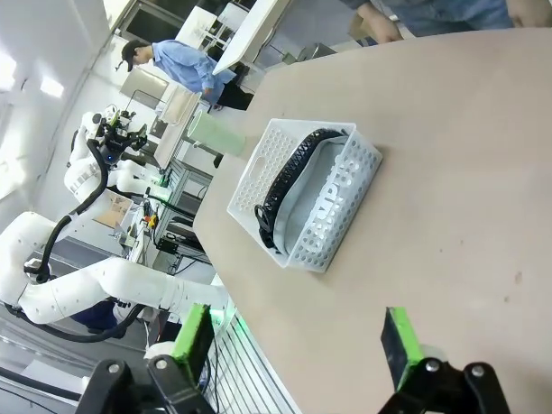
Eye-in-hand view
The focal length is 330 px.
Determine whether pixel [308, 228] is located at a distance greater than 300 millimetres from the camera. yep
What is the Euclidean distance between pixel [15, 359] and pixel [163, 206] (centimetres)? 229.2 centimetres
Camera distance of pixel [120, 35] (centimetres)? 444.7 centimetres
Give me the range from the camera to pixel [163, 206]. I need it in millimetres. 2153 millimetres
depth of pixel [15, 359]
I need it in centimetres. 218.5 centimetres
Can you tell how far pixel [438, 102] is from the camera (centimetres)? 39.6 centimetres
